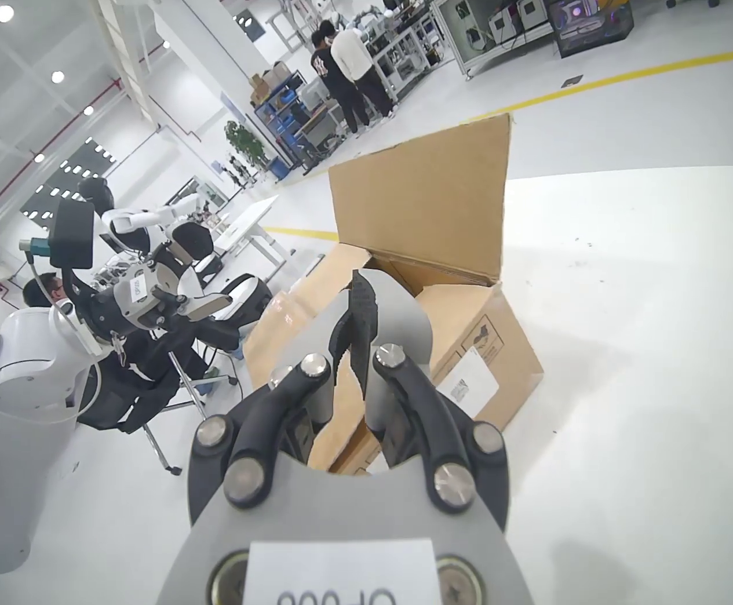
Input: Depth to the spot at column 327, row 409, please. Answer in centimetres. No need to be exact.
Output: 9
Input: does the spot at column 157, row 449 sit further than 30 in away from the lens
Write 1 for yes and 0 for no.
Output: 1
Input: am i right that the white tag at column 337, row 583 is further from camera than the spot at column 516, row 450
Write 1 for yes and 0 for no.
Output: 0
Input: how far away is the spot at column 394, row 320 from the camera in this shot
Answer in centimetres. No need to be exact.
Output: 10
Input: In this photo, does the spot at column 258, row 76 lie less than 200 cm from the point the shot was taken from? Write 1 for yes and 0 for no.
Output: 0
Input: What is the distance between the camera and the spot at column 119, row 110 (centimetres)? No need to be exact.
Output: 543
